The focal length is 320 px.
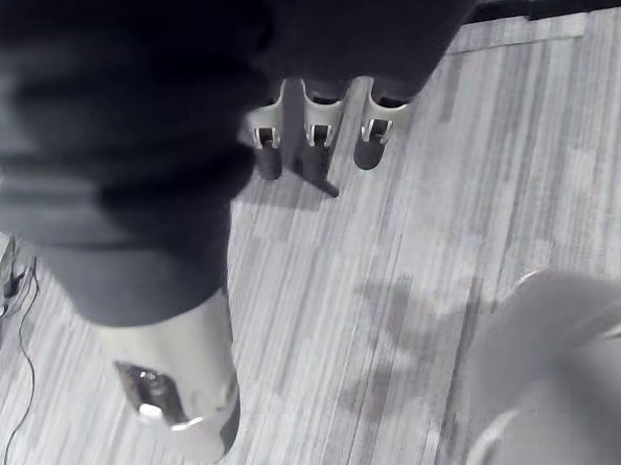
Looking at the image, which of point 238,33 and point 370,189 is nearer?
point 238,33

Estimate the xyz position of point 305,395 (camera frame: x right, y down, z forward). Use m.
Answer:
(-0.010, 0.341, 0.646)

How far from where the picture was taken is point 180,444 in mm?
73

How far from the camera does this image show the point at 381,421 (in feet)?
1.923

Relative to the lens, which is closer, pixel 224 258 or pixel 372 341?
pixel 224 258

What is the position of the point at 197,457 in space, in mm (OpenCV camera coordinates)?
(-29, 58, 78)

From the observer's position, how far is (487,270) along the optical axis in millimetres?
595

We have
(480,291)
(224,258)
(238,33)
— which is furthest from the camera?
(480,291)

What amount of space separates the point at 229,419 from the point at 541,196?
0.697m

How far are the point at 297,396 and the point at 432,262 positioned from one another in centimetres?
39.3

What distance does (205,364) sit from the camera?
0.068m

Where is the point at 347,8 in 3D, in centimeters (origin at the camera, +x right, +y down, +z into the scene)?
(0.6, -3.8, 5.5)

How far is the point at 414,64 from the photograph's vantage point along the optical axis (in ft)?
0.249

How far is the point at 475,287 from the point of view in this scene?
59.3 centimetres

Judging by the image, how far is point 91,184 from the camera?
42mm

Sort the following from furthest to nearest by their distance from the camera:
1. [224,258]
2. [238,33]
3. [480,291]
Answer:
[480,291], [224,258], [238,33]

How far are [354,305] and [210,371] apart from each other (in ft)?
2.041

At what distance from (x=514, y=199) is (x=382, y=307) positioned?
1.070 feet

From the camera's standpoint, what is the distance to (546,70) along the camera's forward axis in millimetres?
664

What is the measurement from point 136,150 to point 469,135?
2.484 feet

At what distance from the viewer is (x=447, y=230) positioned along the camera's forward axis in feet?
2.110

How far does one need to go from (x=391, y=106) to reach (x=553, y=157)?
664 mm

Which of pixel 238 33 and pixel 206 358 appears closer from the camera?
pixel 238 33
